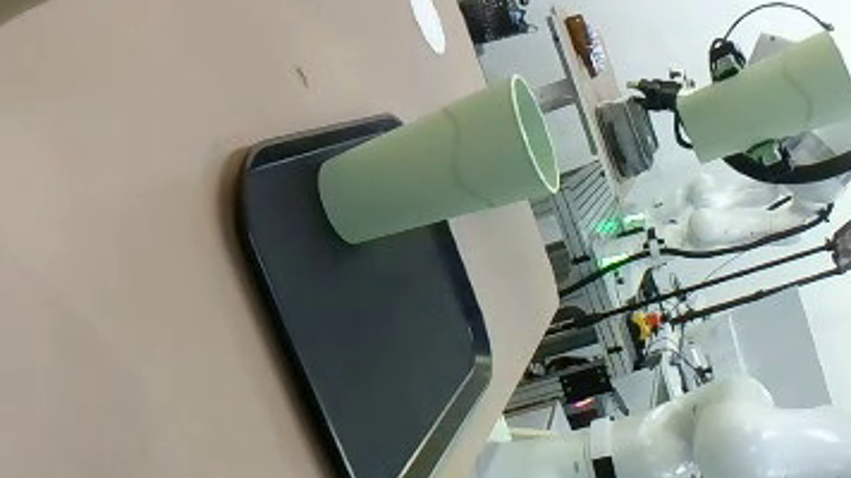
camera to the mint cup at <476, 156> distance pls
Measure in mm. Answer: 547 mm
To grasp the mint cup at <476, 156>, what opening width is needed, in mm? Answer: 68 mm
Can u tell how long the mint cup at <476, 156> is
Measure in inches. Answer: 6.6 in
